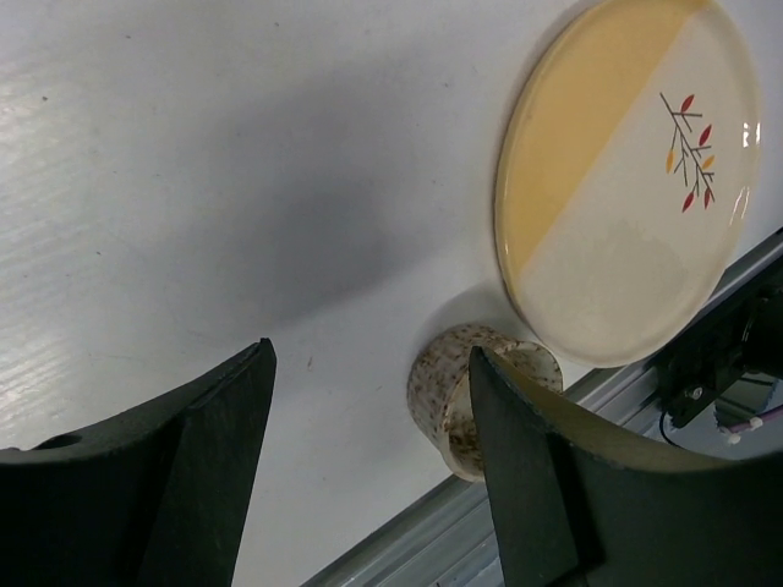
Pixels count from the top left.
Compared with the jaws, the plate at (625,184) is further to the right in the image.
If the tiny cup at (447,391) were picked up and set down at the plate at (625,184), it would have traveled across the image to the right.
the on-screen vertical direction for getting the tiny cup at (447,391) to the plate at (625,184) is up
